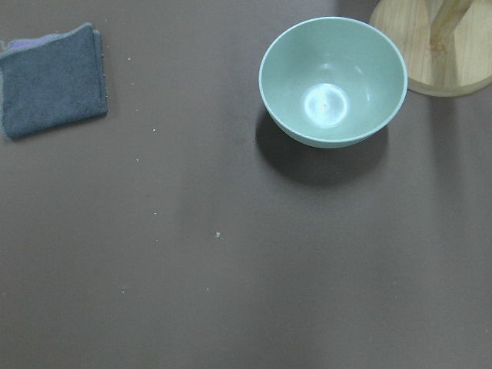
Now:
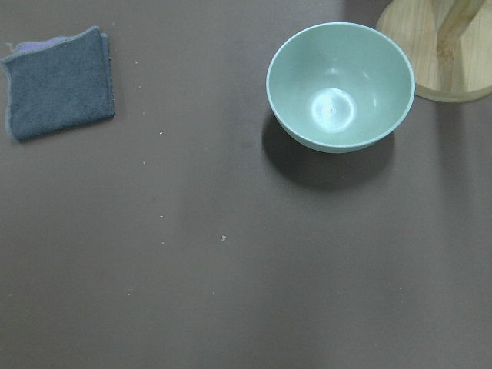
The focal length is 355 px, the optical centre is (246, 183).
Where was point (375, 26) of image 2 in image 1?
[368, 21]
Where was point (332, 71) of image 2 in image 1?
[325, 66]
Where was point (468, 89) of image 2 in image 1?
[462, 83]
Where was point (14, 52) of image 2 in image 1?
[6, 50]
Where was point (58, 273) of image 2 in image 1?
[51, 271]
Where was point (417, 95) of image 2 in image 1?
[410, 90]
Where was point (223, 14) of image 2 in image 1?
[216, 10]
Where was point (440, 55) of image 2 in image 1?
[433, 49]
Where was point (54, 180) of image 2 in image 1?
[48, 178]
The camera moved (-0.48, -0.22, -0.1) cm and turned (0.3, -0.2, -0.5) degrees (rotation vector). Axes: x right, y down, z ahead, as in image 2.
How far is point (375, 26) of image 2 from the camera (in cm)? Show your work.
In image 1: (368, 21)
Lens distortion: small
Corrected for the turn = (368, 21) rotated by (-0.3, 0.2, 0.5) degrees = (370, 24)
Shift in x = 370 − 375 = -5 px, too small to triangulate
Depth by eye ≈ 40.7 cm
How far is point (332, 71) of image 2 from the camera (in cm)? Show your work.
In image 1: (325, 66)
Lens distortion: small
Corrected for the turn = (325, 66) rotated by (-0.3, 0.2, 0.5) degrees = (327, 69)
Shift in x = 327 − 332 = -5 px, too small to triangulate
Depth by eye ≈ 37.6 cm
